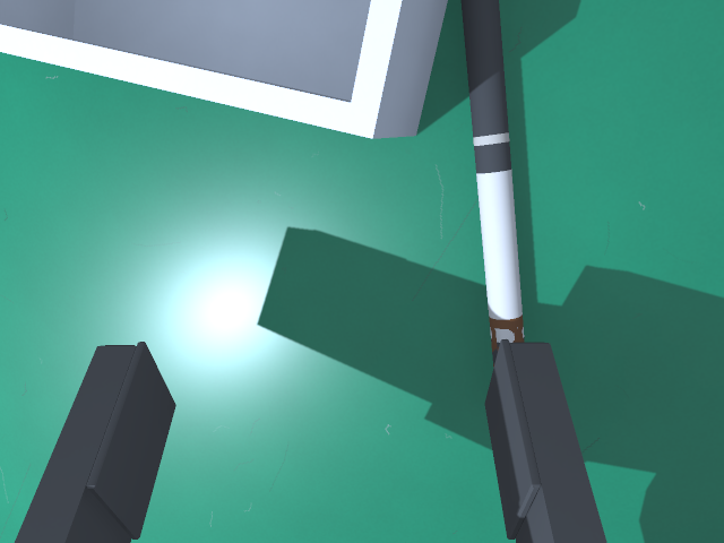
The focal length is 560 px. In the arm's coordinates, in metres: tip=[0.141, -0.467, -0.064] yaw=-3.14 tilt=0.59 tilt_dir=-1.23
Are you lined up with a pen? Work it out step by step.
Pen: pixel (493, 169)
Going straight down, the gripper lands at: (356, 331)
Error right in the picture ≈ 0.032 m
Error up in the picture ≈ 0.041 m
Picture right, in the arm's axes = (cos(yaw), sin(yaw)) = (cos(-3.14), sin(-3.14)) = (-1.000, -0.002)
Picture up, in the arm's axes = (-sin(yaw), cos(yaw)) = (0.002, -1.000)
Move = error right × picture right + error up × picture up = 0.032 × (-1.000, -0.002) + 0.041 × (0.002, -1.000) = (-0.032, -0.041) m
Goal = tip + move = (0.141, -0.467) + (-0.032, -0.041) = (0.109, -0.508) m
Distance to move = √((-0.032)² + (-0.041)²) = 0.052 m
Lined up (within 0.02 m)? 0.052 ≥ 0.02, so no
